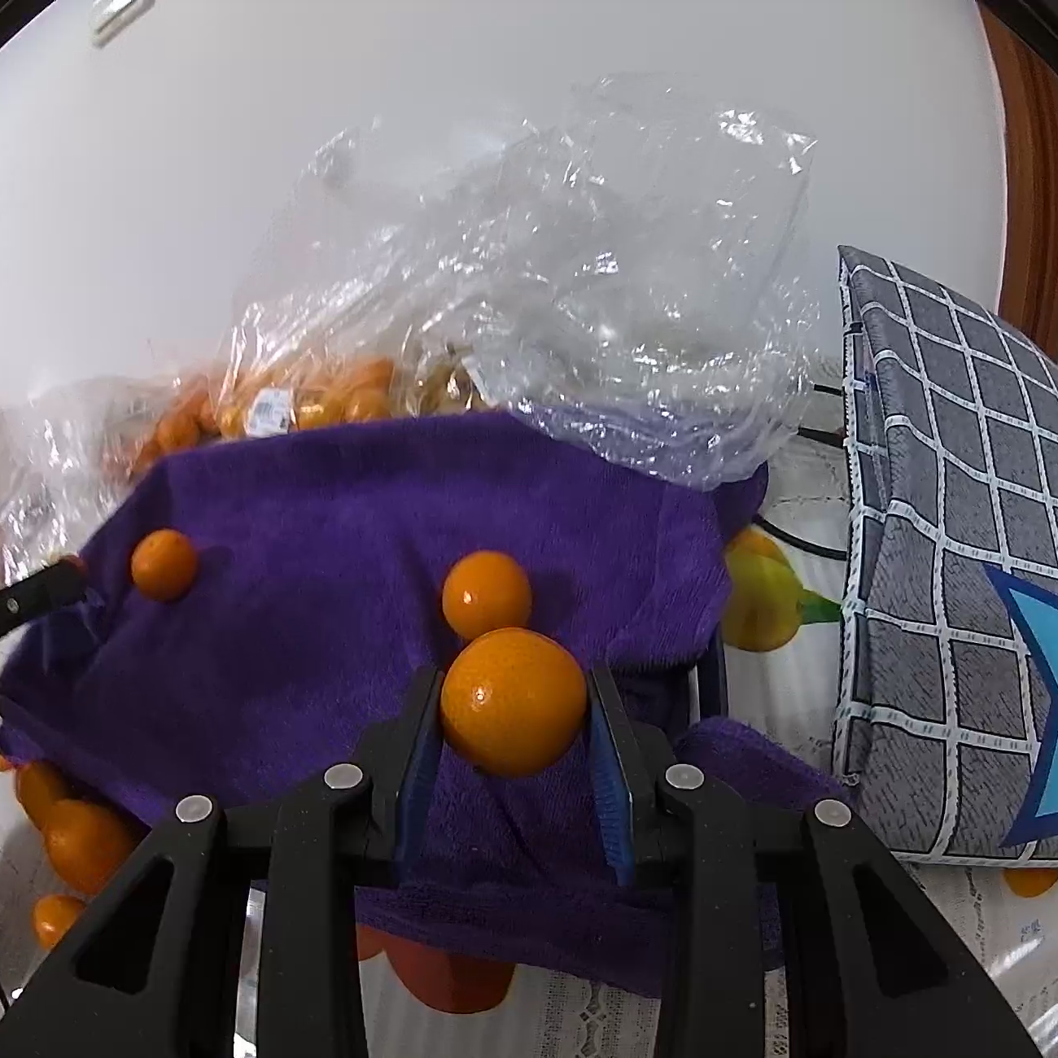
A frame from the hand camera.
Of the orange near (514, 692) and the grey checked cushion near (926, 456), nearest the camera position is the orange.
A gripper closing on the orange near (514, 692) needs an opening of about 31 mm.
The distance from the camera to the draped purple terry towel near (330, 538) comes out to 240 mm.
